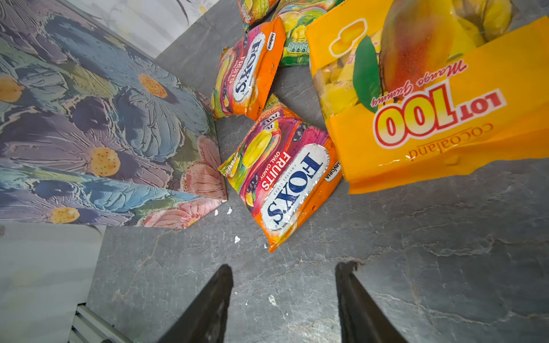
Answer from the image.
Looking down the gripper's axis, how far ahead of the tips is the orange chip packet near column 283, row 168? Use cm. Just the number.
12.2
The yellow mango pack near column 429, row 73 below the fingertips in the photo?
no
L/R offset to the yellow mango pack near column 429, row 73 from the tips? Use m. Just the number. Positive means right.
0.101
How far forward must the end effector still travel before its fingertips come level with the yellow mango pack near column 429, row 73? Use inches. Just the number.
3.2
